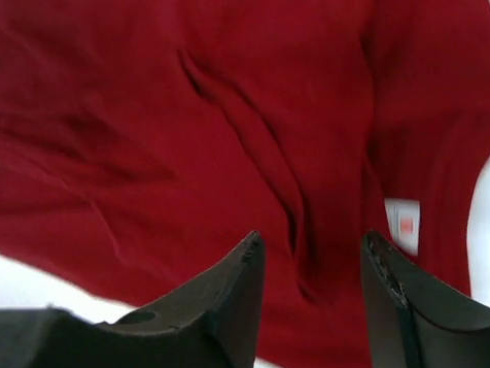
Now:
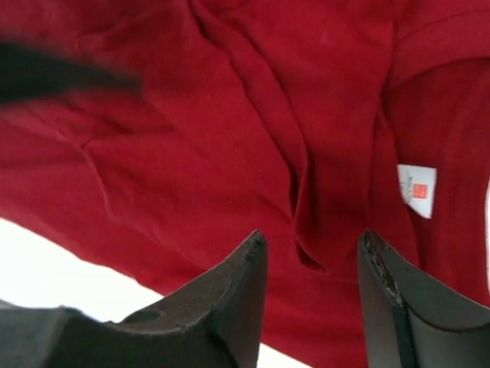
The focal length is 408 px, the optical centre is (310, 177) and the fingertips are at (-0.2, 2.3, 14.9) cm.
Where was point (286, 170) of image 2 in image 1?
[282, 211]
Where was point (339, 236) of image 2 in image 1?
[335, 270]
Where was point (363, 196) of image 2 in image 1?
[355, 230]
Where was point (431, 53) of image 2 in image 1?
[409, 104]
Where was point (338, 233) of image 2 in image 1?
[334, 267]
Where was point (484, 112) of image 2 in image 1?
[460, 155]
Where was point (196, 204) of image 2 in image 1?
[200, 245]
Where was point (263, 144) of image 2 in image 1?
[258, 187]
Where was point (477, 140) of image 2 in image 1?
[455, 178]
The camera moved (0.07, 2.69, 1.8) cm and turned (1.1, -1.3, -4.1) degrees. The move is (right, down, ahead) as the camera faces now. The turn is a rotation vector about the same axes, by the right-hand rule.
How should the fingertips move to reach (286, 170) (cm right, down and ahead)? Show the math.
Match in image 1: (282, 211)
Lens distortion: small
With the camera's turn undone = (282, 211) rotated by (-1.1, 1.3, 4.1) degrees = (289, 217)
Parallax in y = 217 - 170 = 47 px
Pixels from centre = 217 - 177 = 40 px
Depth = (focal length * move down - pixels from centre * move ahead) / parallax = (408 * 2.69 - 40 * 1.8) / 47 = (1097.52 - 72) / 47 = 1025.52 / 47 = 21.8 cm
Right of the camera = (x - centre x) * depth / focal length = (286 - 310) * 21.8 / 408 = -1.3 cm
Down from the camera = (y - centre y) * depth / focal length = (170 - 177) * 21.8 / 408 = -0.4 cm
From the fingertips = (right, down, depth) - fingertips = (-1.3, -0.4, 21.8) - (-0.2, 2.3, 14.9) = (-1.1, -2.7, 6.9) cm
Would the fingertips close on that exact spot? no
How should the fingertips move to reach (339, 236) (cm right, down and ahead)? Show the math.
Match in image 1: (335, 270)
Lens distortion: small
With the camera's turn undone = (335, 270) rotated by (-1.1, 1.3, 4.1) degrees = (337, 280)
Parallax in y = 280 - 236 = 44 px
Pixels from centre = 280 - 177 = 103 px
Depth = (focal length * move down - pixels from centre * move ahead) / parallax = (408 * 2.69 - 103 * 1.8) / 44 = (1097.52 - 185.4) / 44 = 912.12 / 44 = 20.7 cm
Right of the camera = (x - centre x) * depth / focal length = (339 - 310) * 20.7 / 408 = 1.5 cm
Down from the camera = (y - centre y) * depth / focal length = (236 - 177) * 20.7 / 408 = 3.0 cm
From the fingertips = (right, down, depth) - fingertips = (1.5, 3.0, 20.7) - (-0.2, 2.3, 14.9) = (1.7, 0.7, 5.8) cm
Would the fingertips close on that exact spot? no
